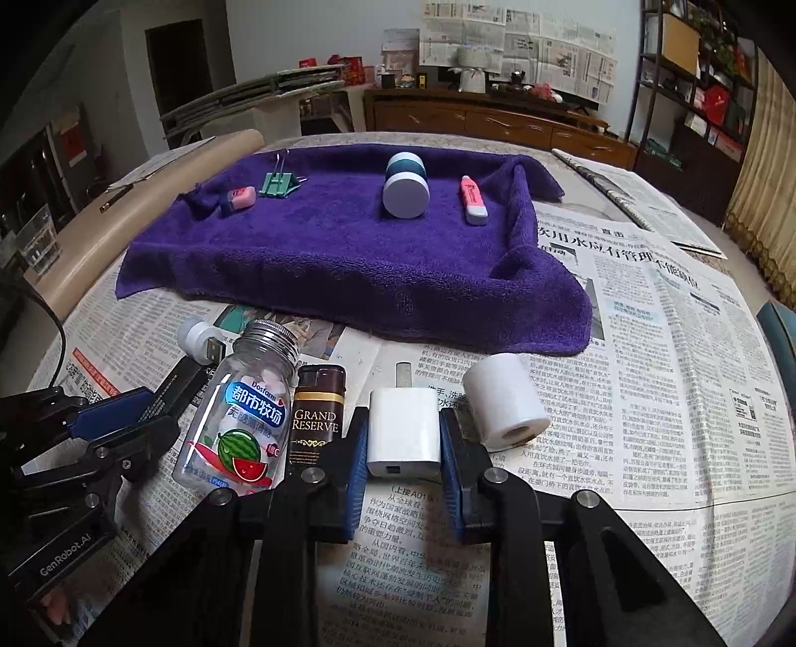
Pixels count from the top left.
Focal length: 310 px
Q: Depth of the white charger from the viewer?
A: roughly 3.9 in
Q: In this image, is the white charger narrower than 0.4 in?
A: no
